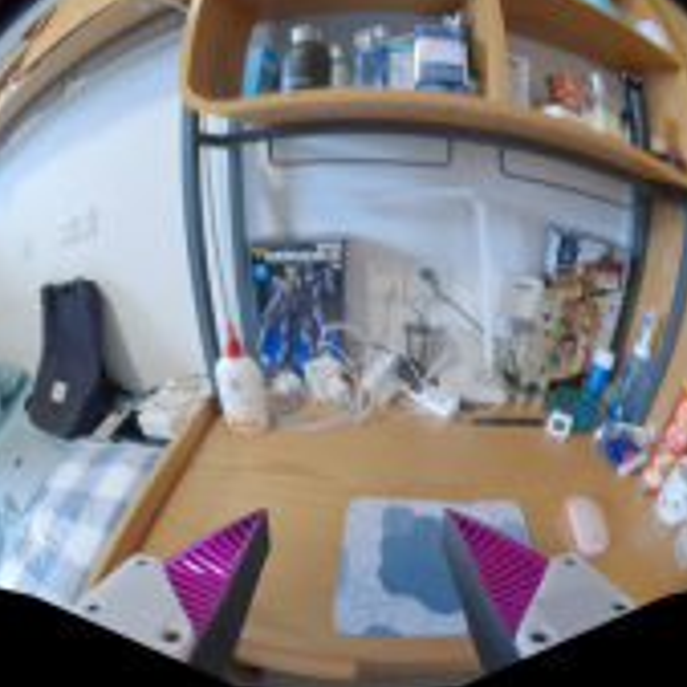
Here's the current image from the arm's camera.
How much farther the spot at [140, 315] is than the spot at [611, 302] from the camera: 28.0cm.
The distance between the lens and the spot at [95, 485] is 52.5cm.
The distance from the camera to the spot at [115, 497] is 49.8cm.
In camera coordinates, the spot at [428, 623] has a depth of 30.3cm.
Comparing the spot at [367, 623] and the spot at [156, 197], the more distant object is the spot at [156, 197].
